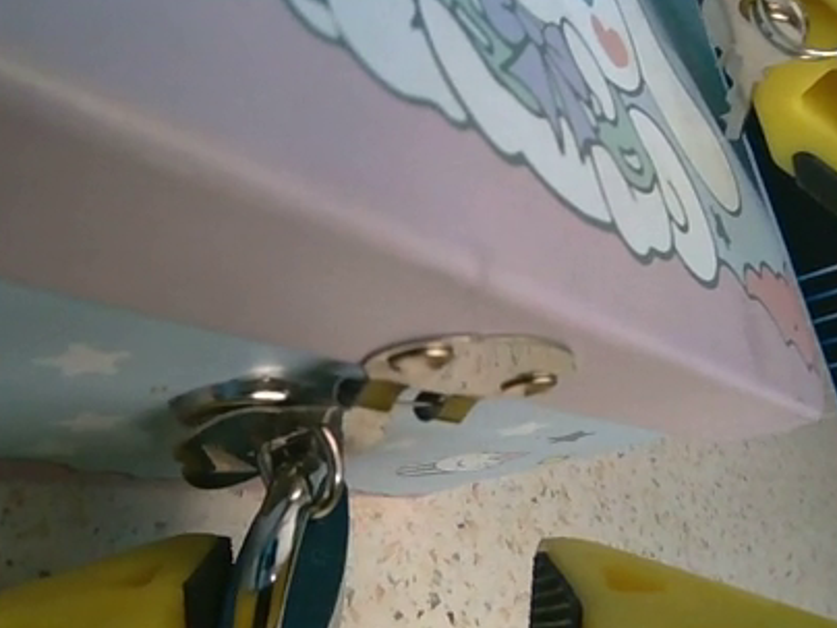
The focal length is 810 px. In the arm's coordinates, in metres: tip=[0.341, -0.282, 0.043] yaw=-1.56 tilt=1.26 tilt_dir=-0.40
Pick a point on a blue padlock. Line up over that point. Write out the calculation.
Blue padlock: at (291, 604)
Spot straight below the gripper: (196, 614)
Offset right in the picture ≈ -0.017 m, after correcting for the viewing angle (in raw pixels, the point is right of the landing spot)
Offset up in the picture ≈ -0.006 m
Picture right, in the arm's axes = (cos(yaw), sin(yaw)) = (cos(-1.56), sin(-1.56)) = (0.011, -1.000)
Picture up, in the arm's axes = (-sin(yaw), cos(yaw)) = (1.000, 0.011)
Move = offset right * picture right + offset up * picture up = -0.017 * (0.011, -1.000) + (-0.006) * (1.000, 0.011) = (-0.006, 0.017) m
Goal = tip + move = (0.341, -0.282) + (-0.006, 0.017) = (0.335, -0.265) m
Distance to move = sqrt((-0.006)^2 + 0.017^2) = 0.018 m
Already lined up (within 0.02 m)? 0.018 < 0.02, so yes
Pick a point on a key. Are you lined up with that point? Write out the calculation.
Key: at (726, 52)
Spot straight below the gripper: (196, 614)
Offset right in the picture ≈ 0.019 m
Offset up in the picture ≈ 0.070 m
Picture right, in the arm's axes = (cos(yaw), sin(yaw)) = (cos(-1.56), sin(-1.56)) = (0.011, -1.000)
Picture up, in the arm's axes = (-sin(yaw), cos(yaw)) = (1.000, 0.011)
Move = offset right * picture right + offset up * picture up = 0.019 * (0.011, -1.000) + 0.070 * (1.000, 0.011) = (0.070, -0.018) m
Goal = tip + move = (0.341, -0.282) + (0.070, -0.018) = (0.411, -0.300) m
Distance to move = sqrt(0.070^2 + (-0.018)^2) = 0.072 m
Lined up (within 0.02 m)? 0.072 >= 0.02, so no
